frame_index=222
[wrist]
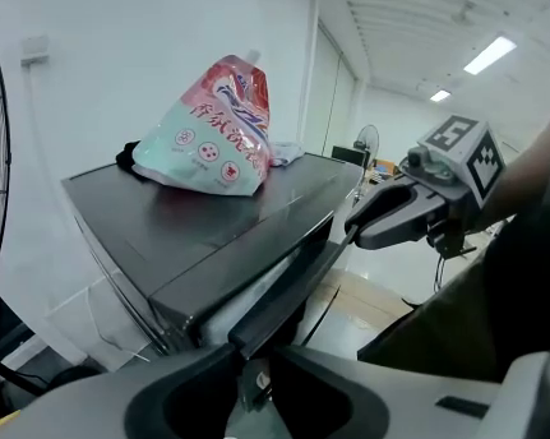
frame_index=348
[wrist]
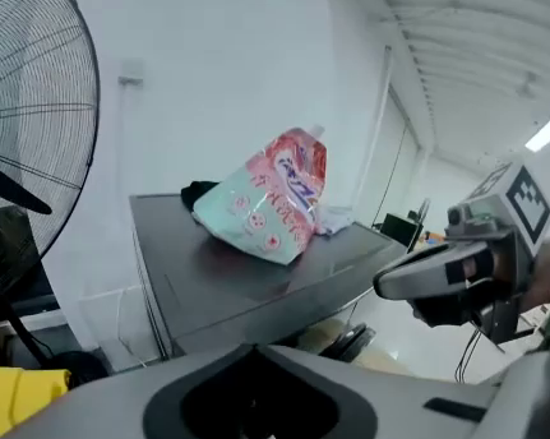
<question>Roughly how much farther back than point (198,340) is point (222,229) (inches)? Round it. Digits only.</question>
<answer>4</answer>
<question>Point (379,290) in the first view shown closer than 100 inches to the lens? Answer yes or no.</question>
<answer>Yes</answer>
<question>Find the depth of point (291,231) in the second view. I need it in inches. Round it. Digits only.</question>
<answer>11</answer>
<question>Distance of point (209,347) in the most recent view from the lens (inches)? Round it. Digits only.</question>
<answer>5</answer>
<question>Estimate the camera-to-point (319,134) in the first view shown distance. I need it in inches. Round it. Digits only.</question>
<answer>113</answer>
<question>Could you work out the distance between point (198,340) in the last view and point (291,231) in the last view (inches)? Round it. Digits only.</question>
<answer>7</answer>
